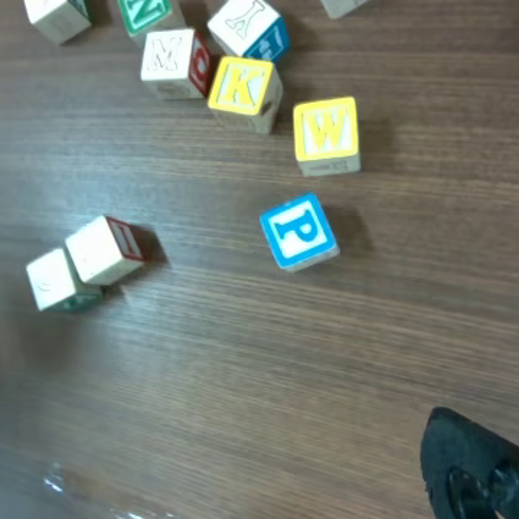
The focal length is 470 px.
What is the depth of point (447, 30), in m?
0.242
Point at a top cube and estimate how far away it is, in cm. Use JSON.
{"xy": [248, 29], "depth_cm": 25.0}
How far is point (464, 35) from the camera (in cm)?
23.9
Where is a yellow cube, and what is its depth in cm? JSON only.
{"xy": [245, 98], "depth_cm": 24.6}
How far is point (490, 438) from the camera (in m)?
0.077
